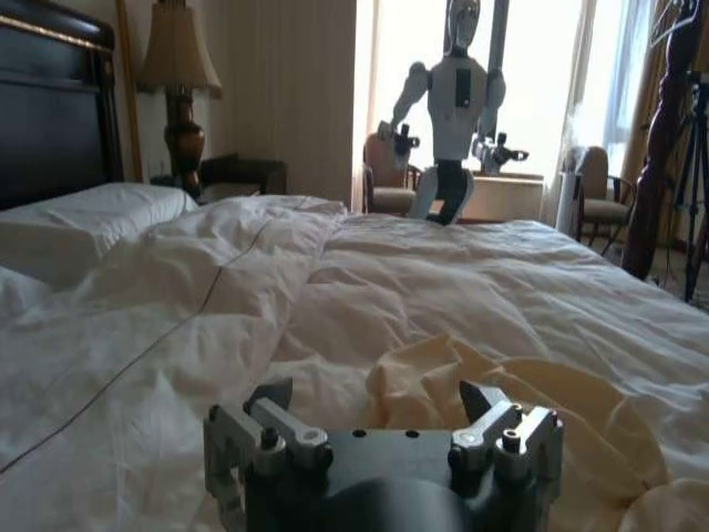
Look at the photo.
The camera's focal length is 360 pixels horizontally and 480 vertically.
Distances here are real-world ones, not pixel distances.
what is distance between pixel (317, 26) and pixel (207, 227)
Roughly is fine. 9 feet
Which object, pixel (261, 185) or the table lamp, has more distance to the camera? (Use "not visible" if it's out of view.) Pixel (261, 185)
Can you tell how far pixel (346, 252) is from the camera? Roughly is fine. 4 feet
